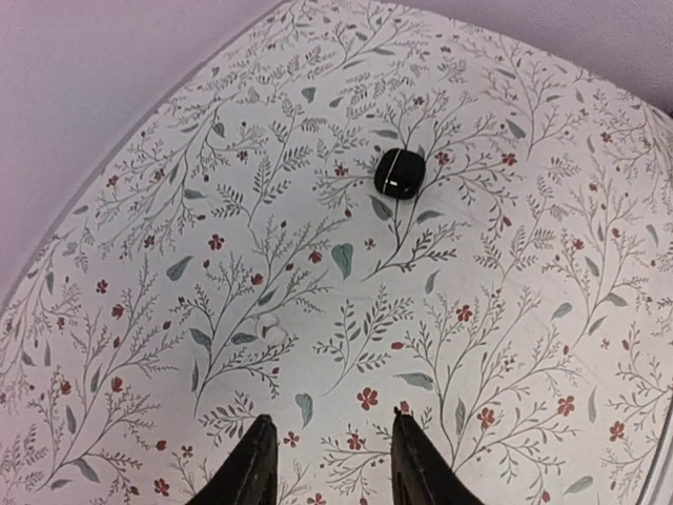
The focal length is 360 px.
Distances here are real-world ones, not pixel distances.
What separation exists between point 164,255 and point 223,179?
0.102 m

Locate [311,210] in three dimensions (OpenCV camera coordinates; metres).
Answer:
(-0.021, -0.035, 0.340)

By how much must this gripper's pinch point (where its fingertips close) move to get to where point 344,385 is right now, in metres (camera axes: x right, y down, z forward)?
(0.008, 0.056, 0.174)

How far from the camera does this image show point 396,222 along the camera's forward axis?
1.065 feet

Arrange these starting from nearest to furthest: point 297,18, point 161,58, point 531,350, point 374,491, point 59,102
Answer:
point 374,491 < point 531,350 < point 59,102 < point 161,58 < point 297,18

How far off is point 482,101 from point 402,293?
26.3 centimetres

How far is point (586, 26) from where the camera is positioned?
15.31 inches

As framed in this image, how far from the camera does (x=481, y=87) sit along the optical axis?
39.6 centimetres

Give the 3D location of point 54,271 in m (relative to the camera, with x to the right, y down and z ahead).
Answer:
(-0.340, 0.029, 0.345)

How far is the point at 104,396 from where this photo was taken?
0.277 metres

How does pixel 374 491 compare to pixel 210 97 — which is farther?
pixel 210 97

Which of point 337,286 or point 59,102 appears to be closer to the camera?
point 337,286

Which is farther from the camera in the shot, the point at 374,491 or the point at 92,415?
the point at 92,415

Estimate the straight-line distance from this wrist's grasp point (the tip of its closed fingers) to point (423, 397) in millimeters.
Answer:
188

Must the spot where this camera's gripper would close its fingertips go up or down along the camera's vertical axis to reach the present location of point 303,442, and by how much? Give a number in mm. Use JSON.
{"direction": "down", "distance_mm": 99}

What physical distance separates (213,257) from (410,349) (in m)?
0.197

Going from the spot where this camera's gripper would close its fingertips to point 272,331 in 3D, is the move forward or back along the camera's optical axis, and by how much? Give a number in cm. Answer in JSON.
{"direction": "forward", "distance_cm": 19.2}

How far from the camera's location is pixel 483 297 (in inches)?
11.24

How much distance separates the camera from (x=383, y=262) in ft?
1.015

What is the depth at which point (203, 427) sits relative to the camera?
260 mm

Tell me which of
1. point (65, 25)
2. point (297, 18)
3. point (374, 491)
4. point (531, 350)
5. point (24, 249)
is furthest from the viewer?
point (297, 18)

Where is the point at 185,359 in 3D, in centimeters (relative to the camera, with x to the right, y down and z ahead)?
(-13.0, 9.8, 28.8)

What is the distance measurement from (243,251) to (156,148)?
0.207m

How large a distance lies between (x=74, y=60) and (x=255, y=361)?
411mm

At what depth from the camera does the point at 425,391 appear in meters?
0.258

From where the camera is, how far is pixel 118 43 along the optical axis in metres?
0.359

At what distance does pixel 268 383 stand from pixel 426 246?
0.178 metres
